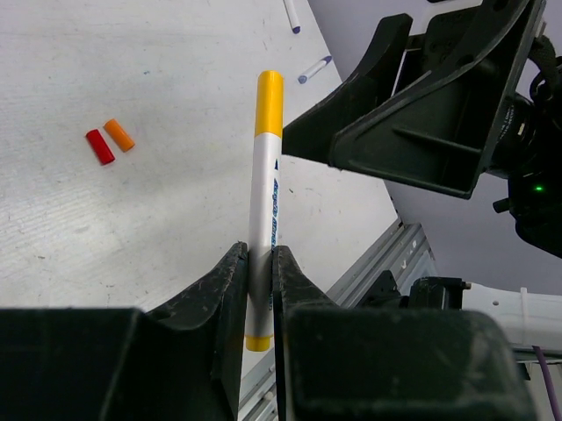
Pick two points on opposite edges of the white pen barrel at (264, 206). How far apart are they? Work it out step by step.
True size ≈ 12.2 cm
Edge pixels: (258, 352), (270, 70)
Size in pixels = √((270 − 258)² + (352 − 70)²) = 282 px
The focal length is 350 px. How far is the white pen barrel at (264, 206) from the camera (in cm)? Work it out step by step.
Depth = focal length × true size ÷ size in pixels = 350 × 12.2 ÷ 282 = 15.1 cm
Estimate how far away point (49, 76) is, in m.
0.300
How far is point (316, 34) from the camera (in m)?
0.641
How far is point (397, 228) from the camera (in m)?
0.703
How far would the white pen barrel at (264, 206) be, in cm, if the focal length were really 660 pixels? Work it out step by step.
Depth = focal length × true size ÷ size in pixels = 660 × 12.2 ÷ 282 = 28.6 cm
